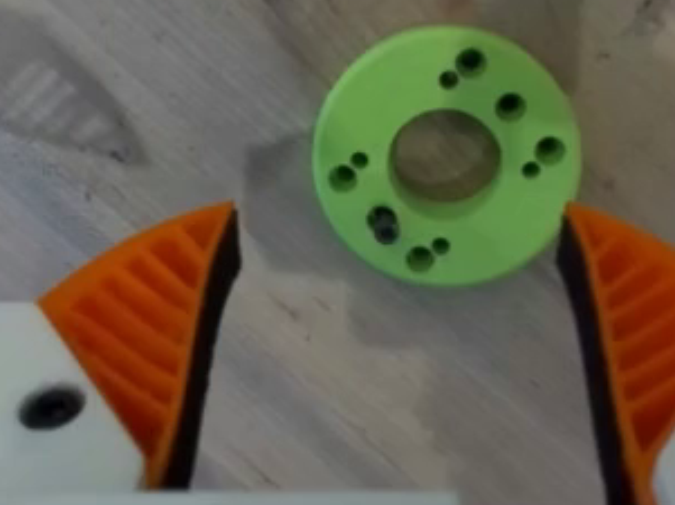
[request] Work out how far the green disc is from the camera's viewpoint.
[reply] Around 0.290 m
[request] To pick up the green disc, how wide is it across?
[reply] Around 0.088 m
